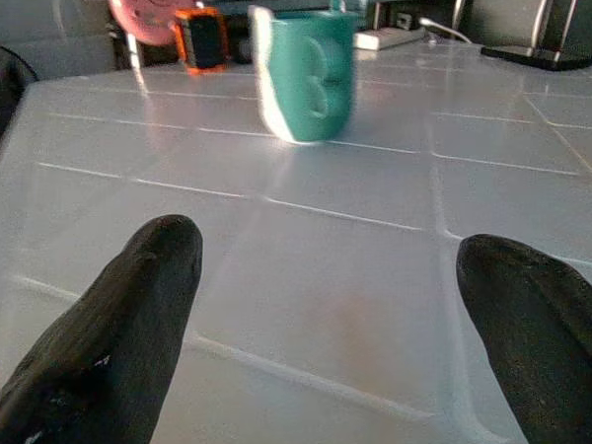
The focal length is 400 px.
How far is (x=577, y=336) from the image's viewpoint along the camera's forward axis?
6.1cm

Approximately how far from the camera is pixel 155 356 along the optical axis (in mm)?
73

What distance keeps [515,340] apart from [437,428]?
0.052 meters

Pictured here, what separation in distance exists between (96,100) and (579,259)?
0.488 meters

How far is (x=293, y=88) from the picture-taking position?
293 millimetres

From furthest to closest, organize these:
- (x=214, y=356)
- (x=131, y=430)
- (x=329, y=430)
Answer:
1. (x=214, y=356)
2. (x=329, y=430)
3. (x=131, y=430)

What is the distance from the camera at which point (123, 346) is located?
0.061m

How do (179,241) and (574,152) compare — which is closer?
(179,241)

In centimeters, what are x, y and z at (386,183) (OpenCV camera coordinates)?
(5.6, -2.4, 24.7)

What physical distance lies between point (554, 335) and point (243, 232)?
0.155 metres

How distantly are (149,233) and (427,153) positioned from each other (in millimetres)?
242

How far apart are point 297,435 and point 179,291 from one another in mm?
59

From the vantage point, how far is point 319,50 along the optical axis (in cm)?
27.1

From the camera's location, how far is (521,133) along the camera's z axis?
1.025 ft

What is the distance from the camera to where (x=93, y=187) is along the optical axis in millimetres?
256

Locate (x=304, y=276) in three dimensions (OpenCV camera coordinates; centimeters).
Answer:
(0.4, 2.4, 17.2)

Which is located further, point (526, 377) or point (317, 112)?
point (317, 112)

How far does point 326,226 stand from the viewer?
0.206m

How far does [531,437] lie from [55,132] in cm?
40.9

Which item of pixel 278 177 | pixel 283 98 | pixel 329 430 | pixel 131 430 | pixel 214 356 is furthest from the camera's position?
pixel 283 98

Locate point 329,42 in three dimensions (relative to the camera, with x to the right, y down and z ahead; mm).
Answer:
(23, -122, 269)

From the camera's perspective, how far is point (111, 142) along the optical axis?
1.085 ft
